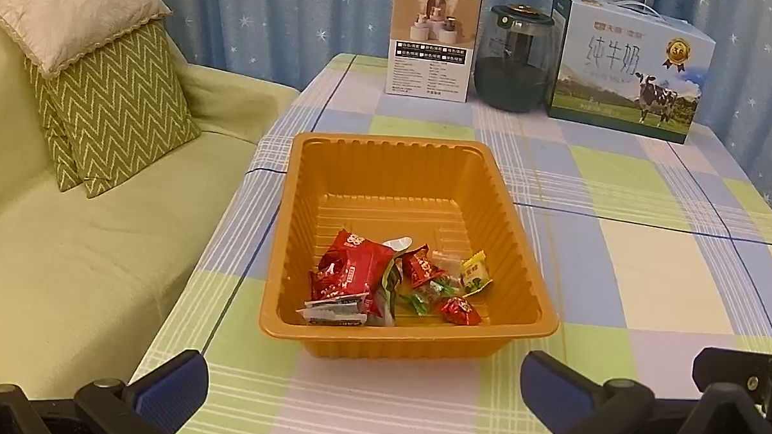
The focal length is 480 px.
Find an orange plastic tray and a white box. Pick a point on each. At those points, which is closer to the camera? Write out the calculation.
Orange plastic tray: at (439, 192), depth: about 53.1 cm
White box: at (432, 38), depth: about 68.5 cm
Depths: 53.1 < 68.5
Closer to the camera: orange plastic tray
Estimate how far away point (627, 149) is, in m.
0.670
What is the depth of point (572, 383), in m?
0.104
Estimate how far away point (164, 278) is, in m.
0.884
